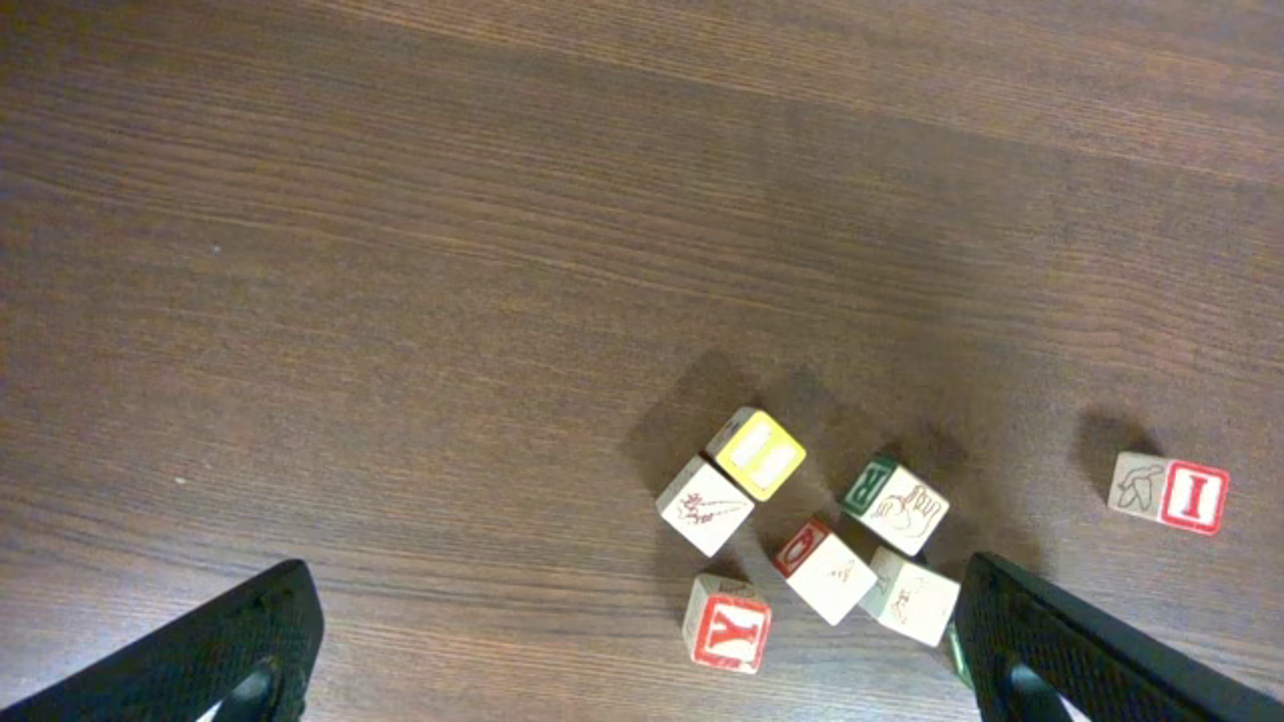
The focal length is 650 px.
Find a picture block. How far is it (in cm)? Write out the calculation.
Location: (755, 452)
Opposite edges: (727, 425), (786, 480)
Apparent size = √((786 - 727)² + (480 - 425)²) = 81 px
True size ≈ 3.5 cm
Depth = focal length · true size / apparent size = 650 · 3.5 / 81 = 28.1 cm
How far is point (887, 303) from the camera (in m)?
0.323
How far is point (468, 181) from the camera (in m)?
0.309
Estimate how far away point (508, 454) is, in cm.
30.8
